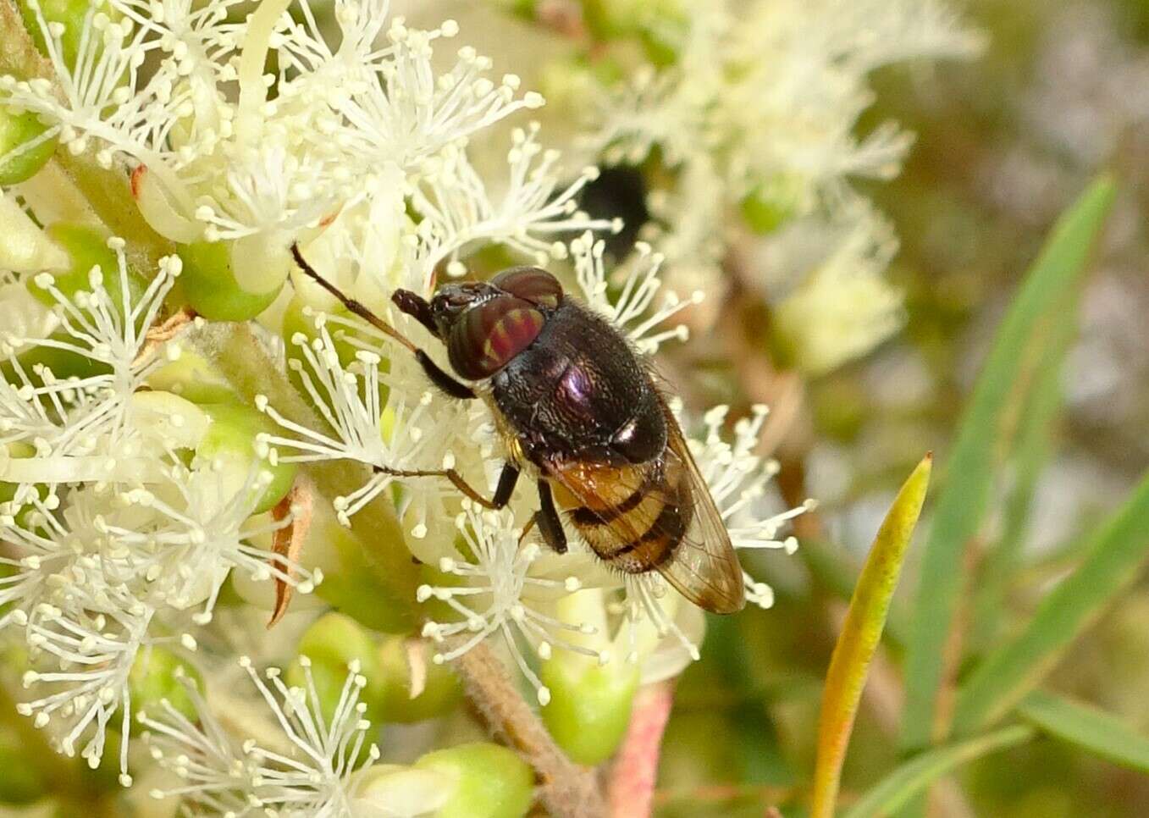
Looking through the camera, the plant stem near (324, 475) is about 4.3 centimeters away.
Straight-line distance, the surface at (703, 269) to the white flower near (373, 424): 2.1 centimeters.
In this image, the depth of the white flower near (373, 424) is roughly 4.2 centimeters.
